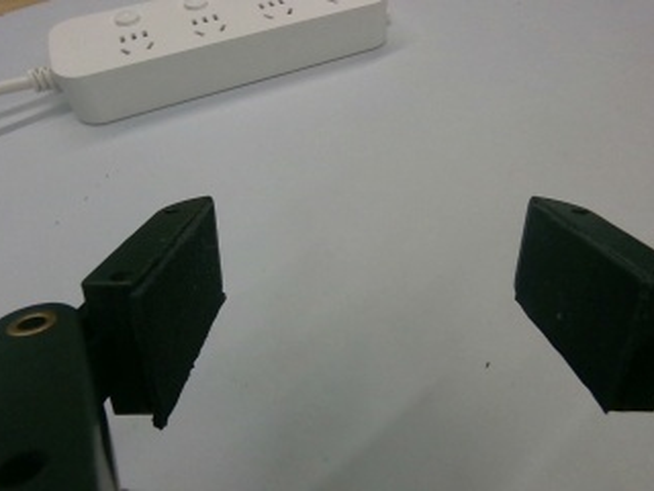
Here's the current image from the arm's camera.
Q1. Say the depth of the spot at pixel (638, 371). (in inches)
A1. 3.0

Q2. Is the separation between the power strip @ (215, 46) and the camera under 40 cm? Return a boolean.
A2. True

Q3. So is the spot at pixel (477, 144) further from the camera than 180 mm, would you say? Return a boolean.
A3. True

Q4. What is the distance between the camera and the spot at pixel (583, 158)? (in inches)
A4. 9.0

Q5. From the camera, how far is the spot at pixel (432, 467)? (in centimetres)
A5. 14.5

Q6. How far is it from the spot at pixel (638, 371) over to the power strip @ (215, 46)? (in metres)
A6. 0.251

